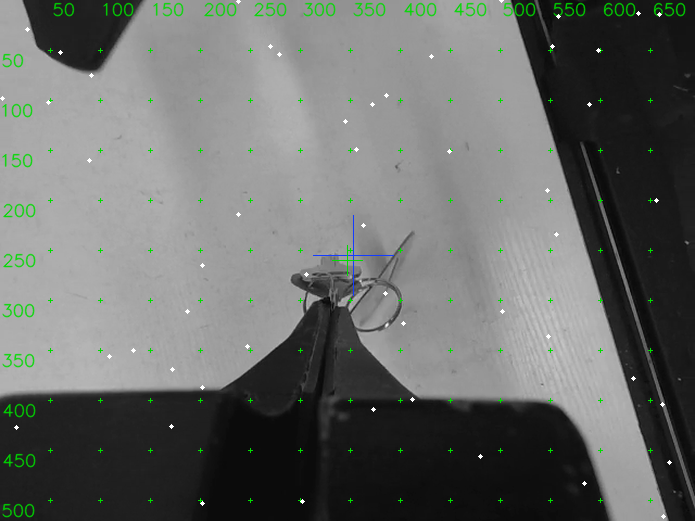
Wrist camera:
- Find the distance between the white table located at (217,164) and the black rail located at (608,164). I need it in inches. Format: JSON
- {"value_in": 11.0}
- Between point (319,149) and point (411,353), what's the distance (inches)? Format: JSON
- {"value_in": 6.4}
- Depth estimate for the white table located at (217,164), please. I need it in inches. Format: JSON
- {"value_in": 12.8}
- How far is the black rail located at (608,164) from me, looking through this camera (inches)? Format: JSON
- {"value_in": 11.3}
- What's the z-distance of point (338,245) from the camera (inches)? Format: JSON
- {"value_in": 12.2}
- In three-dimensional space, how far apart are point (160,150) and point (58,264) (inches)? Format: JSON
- {"value_in": 4.9}
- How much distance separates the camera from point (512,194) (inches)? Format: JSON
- {"value_in": 11.6}
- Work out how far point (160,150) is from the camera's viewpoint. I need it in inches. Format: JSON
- {"value_in": 13.1}
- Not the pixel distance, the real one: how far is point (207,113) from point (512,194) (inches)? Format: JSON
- {"value_in": 9.2}
